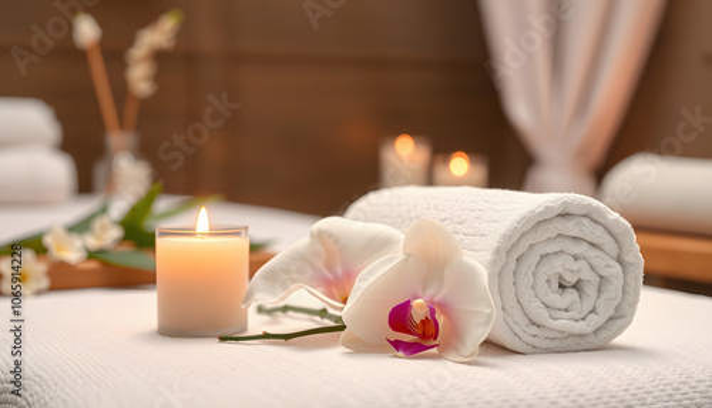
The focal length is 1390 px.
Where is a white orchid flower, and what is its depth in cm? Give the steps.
Position in the image: (323, 261)
Edges: (242, 303), (399, 231)
Size in pixels = sqrt((399 - 242)^2 + (303 - 231)^2) = 173 px
Actual size: about 12.0 cm
Depth = focal length * actual size / size in pixels = 1390 * 12.0 / 173 = 96.4 cm
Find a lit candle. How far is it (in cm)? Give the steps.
Position in the image: (201, 278)
Edges: (198, 335), (204, 207)
Size in pixels = sqrt((204 - 198)^2 + (335 - 207)^2) = 128 px
Actual size: about 8.9 cm
Depth = focal length * actual size / size in pixels = 1390 * 8.9 / 128 = 96.6 cm
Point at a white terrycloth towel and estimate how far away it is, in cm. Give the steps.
Position in the image: (533, 258)
Edges: (370, 193), (635, 307)
Size in pixels = sqrt((635 - 370)^2 + (307 - 193)^2) = 288 px
Actual size: about 19.2 cm
Depth = focal length * actual size / size in pixels = 1390 * 19.2 / 288 = 92.7 cm
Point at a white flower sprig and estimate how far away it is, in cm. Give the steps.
Position in the image: (382, 288)
Edges: (259, 271), (493, 303)
Size in pixels = sqrt((493 - 259)^2 + (303 - 271)^2) = 236 px
Actual size: about 15.4 cm
Depth = focal length * actual size / size in pixels = 1390 * 15.4 / 236 = 90.7 cm
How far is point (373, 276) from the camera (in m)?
0.909
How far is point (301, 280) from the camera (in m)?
0.970
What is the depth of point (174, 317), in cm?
96.7
